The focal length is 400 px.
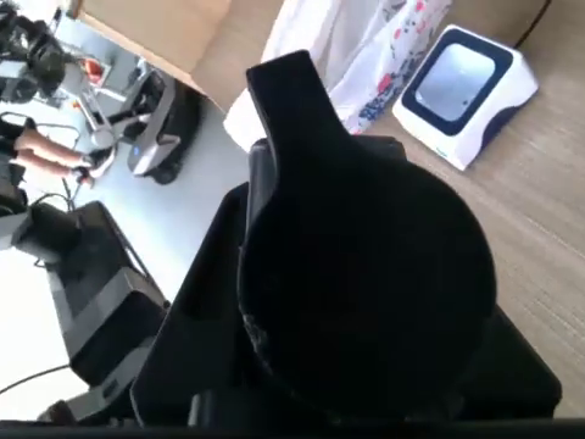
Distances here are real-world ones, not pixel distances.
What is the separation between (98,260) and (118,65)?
2.650 meters

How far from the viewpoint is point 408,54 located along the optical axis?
0.477 m

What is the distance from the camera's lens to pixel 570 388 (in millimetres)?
326

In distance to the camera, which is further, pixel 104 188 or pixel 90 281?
pixel 104 188

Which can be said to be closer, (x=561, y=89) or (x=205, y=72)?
(x=561, y=89)

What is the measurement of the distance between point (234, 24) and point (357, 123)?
44.5 centimetres

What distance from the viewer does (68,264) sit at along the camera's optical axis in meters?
0.587

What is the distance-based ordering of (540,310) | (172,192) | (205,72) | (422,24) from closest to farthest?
(540,310) < (422,24) < (205,72) < (172,192)

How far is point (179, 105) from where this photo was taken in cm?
191.4

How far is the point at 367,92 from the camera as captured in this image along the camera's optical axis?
463 mm

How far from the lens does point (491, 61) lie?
0.375 m

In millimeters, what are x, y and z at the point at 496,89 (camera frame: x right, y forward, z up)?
(189, 373, 121)

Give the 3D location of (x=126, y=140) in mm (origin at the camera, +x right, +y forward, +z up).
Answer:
(-857, 2016, 407)

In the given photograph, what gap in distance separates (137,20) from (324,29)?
399 millimetres

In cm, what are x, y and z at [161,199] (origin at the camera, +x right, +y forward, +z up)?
(-71.4, 214.7, 11.2)

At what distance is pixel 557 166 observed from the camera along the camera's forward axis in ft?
1.218

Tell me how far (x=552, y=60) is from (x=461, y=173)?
13.7cm

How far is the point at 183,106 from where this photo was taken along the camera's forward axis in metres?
1.934

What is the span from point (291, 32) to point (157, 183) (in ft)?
5.907

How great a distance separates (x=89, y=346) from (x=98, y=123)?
61.03 inches

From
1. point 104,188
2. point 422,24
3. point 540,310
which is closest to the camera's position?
point 540,310

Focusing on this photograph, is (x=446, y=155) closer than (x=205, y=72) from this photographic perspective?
Yes

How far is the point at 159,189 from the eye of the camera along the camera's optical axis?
2.179m
